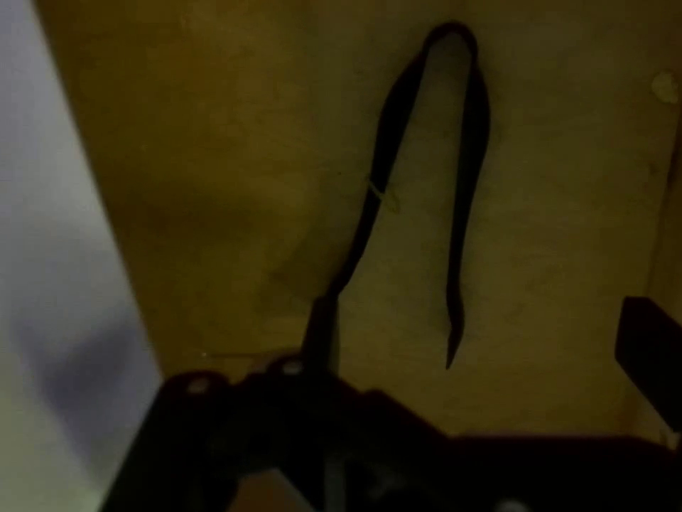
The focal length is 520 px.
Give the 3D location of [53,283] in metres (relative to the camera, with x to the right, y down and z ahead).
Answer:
(-0.063, 0.006, 0.120)

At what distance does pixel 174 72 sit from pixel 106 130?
1.92 inches

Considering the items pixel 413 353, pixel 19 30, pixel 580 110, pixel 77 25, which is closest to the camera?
pixel 19 30

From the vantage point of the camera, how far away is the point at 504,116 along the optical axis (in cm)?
22.8

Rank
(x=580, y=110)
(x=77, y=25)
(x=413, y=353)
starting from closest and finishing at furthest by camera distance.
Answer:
(x=580, y=110) → (x=77, y=25) → (x=413, y=353)

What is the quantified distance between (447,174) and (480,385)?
13.2 centimetres

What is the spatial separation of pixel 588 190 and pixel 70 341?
0.216 m

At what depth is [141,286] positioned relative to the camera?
30.1 centimetres

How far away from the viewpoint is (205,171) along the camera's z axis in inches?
10.37

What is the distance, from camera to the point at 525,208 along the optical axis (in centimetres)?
24.6

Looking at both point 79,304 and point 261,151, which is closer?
point 79,304

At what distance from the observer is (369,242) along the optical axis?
26.7 cm

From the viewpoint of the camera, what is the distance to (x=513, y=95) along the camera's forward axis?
222mm

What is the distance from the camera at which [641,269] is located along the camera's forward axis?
9.81 inches

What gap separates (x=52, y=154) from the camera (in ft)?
0.387

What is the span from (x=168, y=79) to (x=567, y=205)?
195 mm

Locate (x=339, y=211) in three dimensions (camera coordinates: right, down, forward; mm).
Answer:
(0, -22, 261)

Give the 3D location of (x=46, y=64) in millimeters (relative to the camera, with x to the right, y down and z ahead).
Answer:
(-62, -41, 116)

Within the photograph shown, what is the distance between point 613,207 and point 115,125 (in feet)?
0.794

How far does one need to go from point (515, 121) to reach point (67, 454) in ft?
0.668

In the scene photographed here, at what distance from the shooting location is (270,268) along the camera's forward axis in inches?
11.10

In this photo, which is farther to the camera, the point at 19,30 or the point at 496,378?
the point at 496,378
